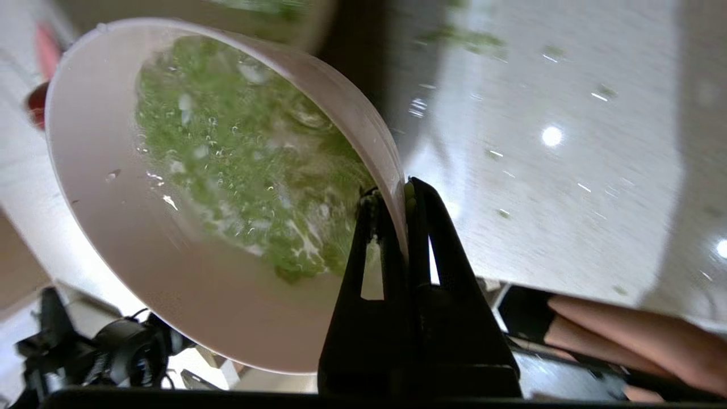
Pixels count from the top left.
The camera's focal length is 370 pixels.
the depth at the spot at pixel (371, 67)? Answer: 0.356 m
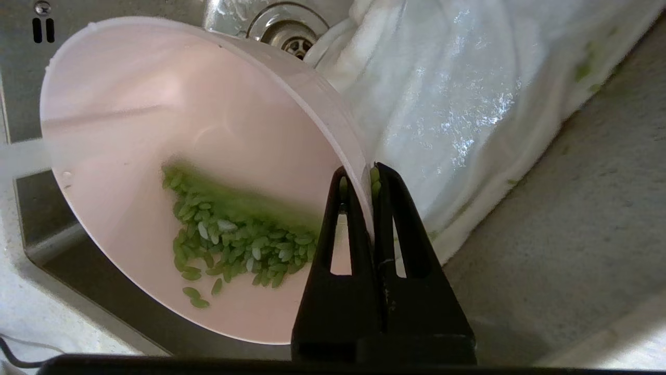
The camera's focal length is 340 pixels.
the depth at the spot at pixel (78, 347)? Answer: 0.347 m
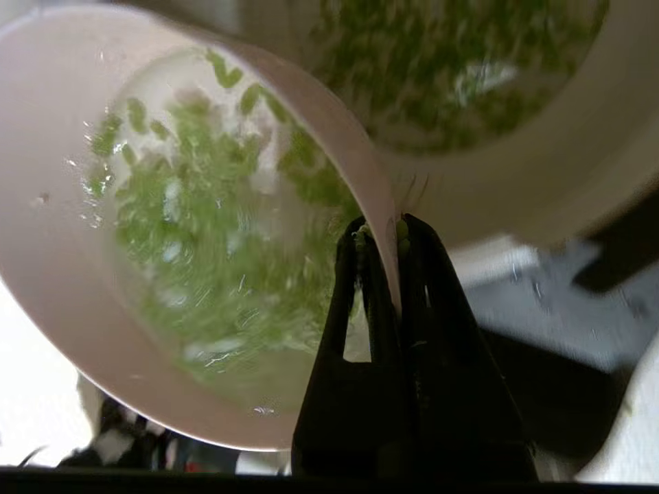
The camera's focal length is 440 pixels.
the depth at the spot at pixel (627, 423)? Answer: 0.317 m
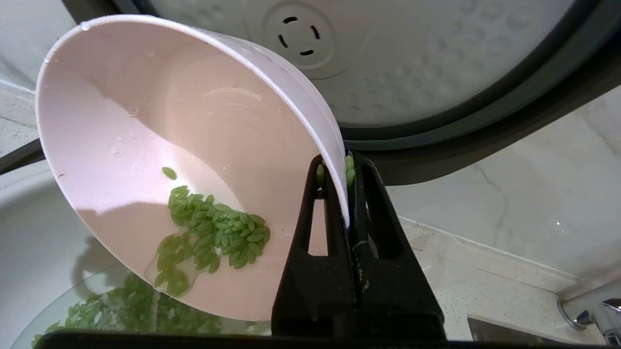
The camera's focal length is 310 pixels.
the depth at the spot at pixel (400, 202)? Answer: 0.450 m
